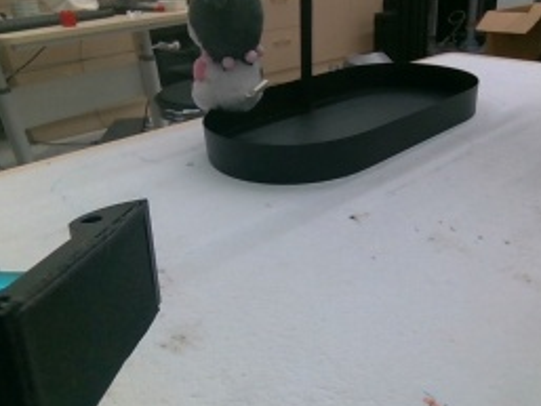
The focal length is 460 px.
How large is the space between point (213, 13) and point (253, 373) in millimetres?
262

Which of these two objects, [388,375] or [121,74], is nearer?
[388,375]

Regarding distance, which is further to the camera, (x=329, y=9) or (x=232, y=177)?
(x=329, y=9)

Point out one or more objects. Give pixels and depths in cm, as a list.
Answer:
- grey plush toy [226,28]: 34.4 cm

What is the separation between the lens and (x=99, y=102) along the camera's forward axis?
186.0 centimetres

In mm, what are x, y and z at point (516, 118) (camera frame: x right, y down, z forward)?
(236, -81, 411)

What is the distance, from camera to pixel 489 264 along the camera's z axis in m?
0.223

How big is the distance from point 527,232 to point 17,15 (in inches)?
68.09

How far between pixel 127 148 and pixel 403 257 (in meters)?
0.277

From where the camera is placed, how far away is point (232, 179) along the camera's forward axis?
0.340m

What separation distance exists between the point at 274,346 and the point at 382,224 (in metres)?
0.110

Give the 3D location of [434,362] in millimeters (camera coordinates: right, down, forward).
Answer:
(64, 63, 173)

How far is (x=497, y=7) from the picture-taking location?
129.77 inches

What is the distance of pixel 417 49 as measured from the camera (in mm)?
2089

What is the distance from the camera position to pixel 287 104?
45.9 cm

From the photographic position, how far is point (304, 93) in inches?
18.23

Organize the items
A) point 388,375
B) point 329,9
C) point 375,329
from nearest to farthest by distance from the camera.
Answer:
point 388,375 < point 375,329 < point 329,9

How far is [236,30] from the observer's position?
345 mm
